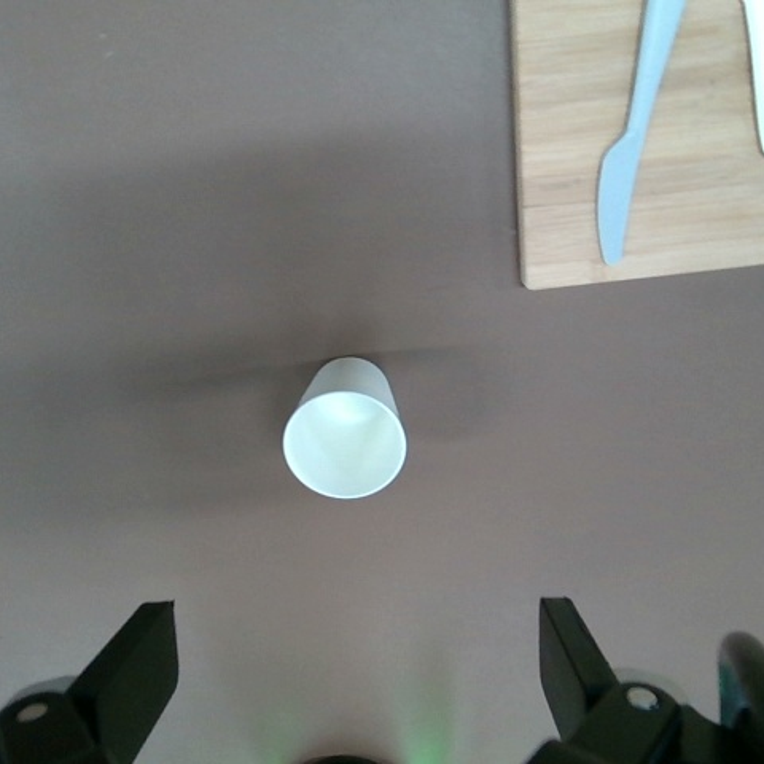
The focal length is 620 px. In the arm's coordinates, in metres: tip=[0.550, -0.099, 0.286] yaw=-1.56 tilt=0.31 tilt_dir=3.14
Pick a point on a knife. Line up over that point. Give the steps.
Knife: pixel (666, 31)
Going straight down, the gripper lands at: (379, 299)
Error right in the image ≈ 0.170 m
Error up in the image ≈ 0.162 m
Image right, in the arm's axes = (cos(yaw), sin(yaw)) = (cos(-1.56), sin(-1.56)) = (0.011, -1.000)
Image up, in the arm's axes = (-sin(yaw), cos(yaw)) = (1.000, 0.011)
Move = error right × image right + error up × image up = 0.170 × (0.011, -1.000) + 0.162 × (1.000, 0.011) = (0.164, -0.168) m
New position = tip + move = (0.550, -0.099) + (0.164, -0.168) = (0.714, -0.267) m
Distance to move = √(0.164² + (-0.168)²) = 0.235 m
Lined up already (within 0.02 m)? 0.235 ≥ 0.02, so no
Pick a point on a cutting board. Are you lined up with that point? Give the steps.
Cutting board: pixel (715, 206)
Going straight down, the gripper lands at: (379, 299)
Error right in the image ≈ 0.219 m
Error up in the image ≈ 0.063 m
Image right, in the arm's axes = (cos(yaw), sin(yaw)) = (cos(-1.56), sin(-1.56)) = (0.011, -1.000)
Image up, in the arm's axes = (-sin(yaw), cos(yaw)) = (1.000, 0.011)
Move = error right × image right + error up × image up = 0.219 × (0.011, -1.000) + 0.063 × (1.000, 0.011) = (0.065, -0.218) m
New position = tip + move = (0.550, -0.099) + (0.065, -0.218) = (0.615, -0.317) m
Distance to move = √(0.065² + (-0.218)²) = 0.227 m
Lined up (within 0.02 m)? 0.227 ≥ 0.02, so no
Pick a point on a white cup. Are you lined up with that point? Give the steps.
White cup: pixel (343, 441)
Going straight down, the gripper lands at: (379, 299)
Error right in the image ≈ -0.027 m
Error up in the image ≈ -0.094 m
Image right, in the arm's axes = (cos(yaw), sin(yaw)) = (cos(-1.56), sin(-1.56)) = (0.011, -1.000)
Image up, in the arm's axes = (-sin(yaw), cos(yaw)) = (1.000, 0.011)
Move = error right × image right + error up × image up = -0.027 × (0.011, -1.000) + (-0.094) × (1.000, 0.011) = (-0.094, 0.026) m
New position = tip + move = (0.550, -0.099) + (-0.094, 0.026) = (0.456, -0.073) m
Distance to move = √((-0.094)² + 0.026²) = 0.098 m
Lined up (within 0.02 m)? 0.098 ≥ 0.02, so no
